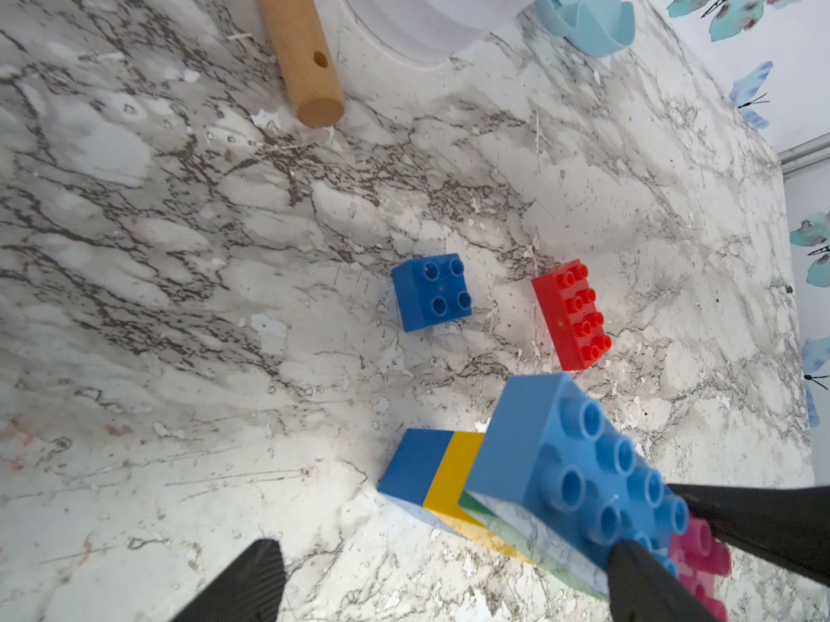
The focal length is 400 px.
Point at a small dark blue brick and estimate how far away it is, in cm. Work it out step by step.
Pixel: (435, 300)
Endpoints: (397, 298), (465, 283)
Size in pixels = sqrt((465 - 397)^2 + (298 - 283)^2) = 70 px
True size ≈ 3.6 cm
Depth = focal length * true size / size in pixels = 400 * 3.6 / 70 = 20.6 cm
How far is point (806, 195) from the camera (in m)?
0.670
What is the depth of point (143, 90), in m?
0.154
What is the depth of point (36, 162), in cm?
13.3
